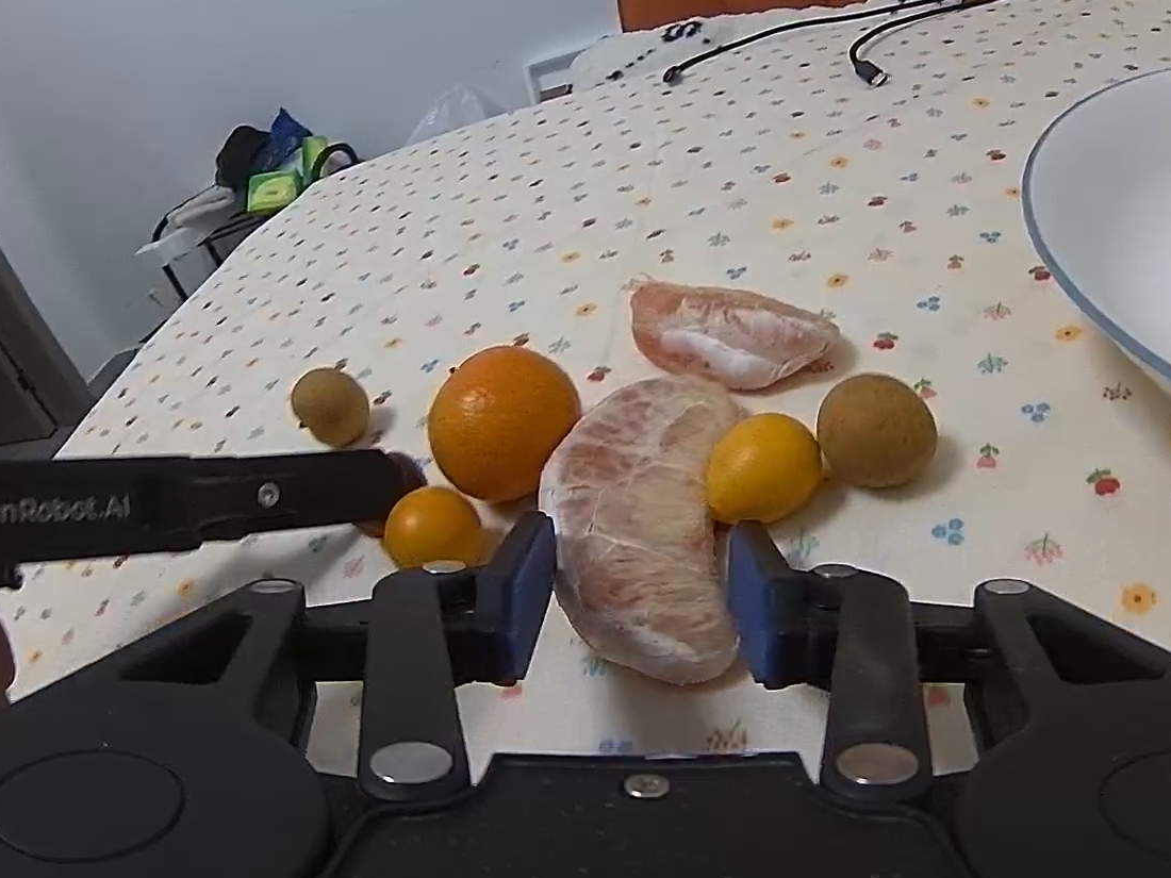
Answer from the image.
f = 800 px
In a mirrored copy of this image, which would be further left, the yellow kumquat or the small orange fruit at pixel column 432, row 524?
the yellow kumquat
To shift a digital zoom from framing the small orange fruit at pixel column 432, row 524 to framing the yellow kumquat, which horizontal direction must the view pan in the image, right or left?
right
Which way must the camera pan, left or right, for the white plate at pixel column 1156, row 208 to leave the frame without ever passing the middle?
left
